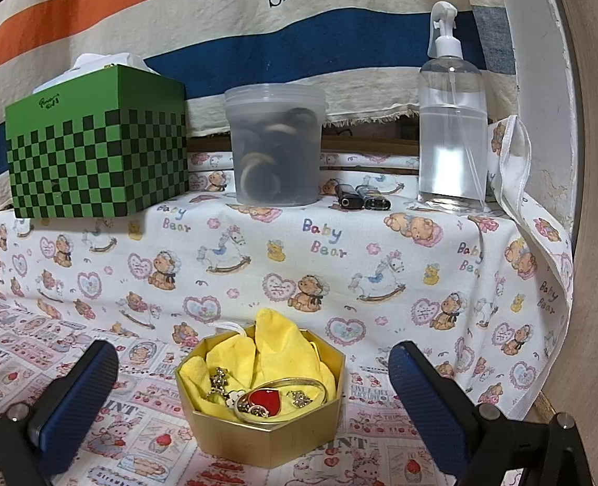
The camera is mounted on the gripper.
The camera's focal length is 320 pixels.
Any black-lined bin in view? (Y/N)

N.

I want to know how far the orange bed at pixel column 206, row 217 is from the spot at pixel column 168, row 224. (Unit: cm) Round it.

I don't see any orange bed in this image.

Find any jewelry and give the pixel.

column 264, row 398

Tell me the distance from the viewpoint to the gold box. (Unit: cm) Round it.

17 cm.

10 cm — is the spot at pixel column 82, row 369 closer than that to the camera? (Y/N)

Y.

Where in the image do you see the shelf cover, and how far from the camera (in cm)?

column 321, row 232, 25 cm

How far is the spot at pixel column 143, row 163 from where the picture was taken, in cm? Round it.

26 cm.

